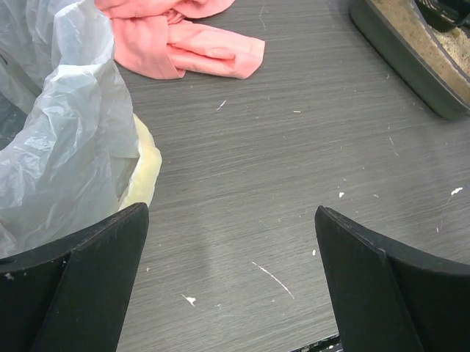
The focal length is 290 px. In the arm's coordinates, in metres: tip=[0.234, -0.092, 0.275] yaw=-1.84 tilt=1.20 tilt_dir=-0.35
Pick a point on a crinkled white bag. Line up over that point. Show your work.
Crinkled white bag: at (67, 165)
Where the gripper would land: (192, 246)
Gap right in the image ≈ -0.082 m
Gap up in the image ≈ 0.019 m
Image right, in the arm's axes = (cos(yaw), sin(yaw)) = (cos(-1.84), sin(-1.84)) = (-0.266, -0.964)
Image up, in the arm's axes = (-sin(yaw), cos(yaw)) = (0.964, -0.266)
Move = gap right · image right + gap up · image up = -0.082 · (-0.266, -0.964) + 0.019 · (0.964, -0.266) = (0.040, 0.074) m
Goal = tip + move = (0.234, -0.092) + (0.040, 0.074) = (0.274, -0.018) m
Length of the move = √(0.040² + 0.074²) = 0.084 m
Already lined up (within 0.02 m)? 0.084 ≥ 0.02, so no
